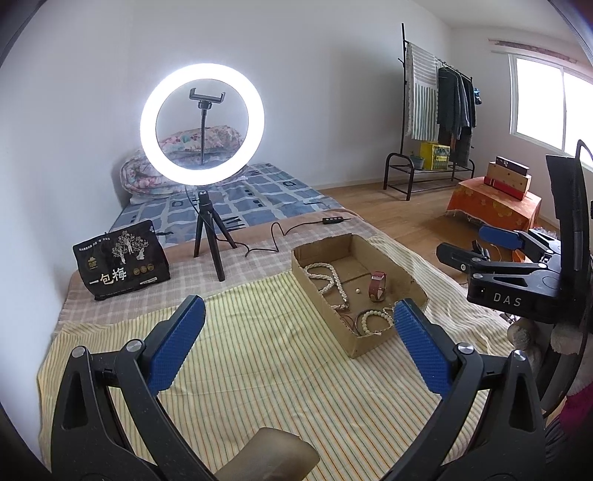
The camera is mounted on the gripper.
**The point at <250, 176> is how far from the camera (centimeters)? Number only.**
134.8

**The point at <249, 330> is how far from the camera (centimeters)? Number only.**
37.0

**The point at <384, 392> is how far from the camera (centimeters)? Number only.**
25.6

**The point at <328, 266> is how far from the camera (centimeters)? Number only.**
50.6

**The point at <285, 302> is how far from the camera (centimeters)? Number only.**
42.8

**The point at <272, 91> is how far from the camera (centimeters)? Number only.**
149.3

